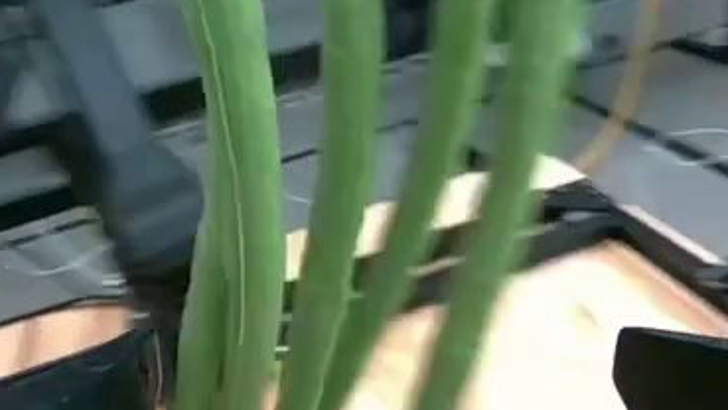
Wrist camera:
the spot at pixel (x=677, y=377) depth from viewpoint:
0.094 m
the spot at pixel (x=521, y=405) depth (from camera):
0.425 m
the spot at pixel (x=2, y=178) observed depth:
0.786 m
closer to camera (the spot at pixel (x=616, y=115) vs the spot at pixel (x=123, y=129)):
The spot at pixel (x=123, y=129)
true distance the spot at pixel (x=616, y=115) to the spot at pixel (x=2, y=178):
2.512 m
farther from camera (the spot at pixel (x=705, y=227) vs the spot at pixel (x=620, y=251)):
The spot at pixel (x=705, y=227)
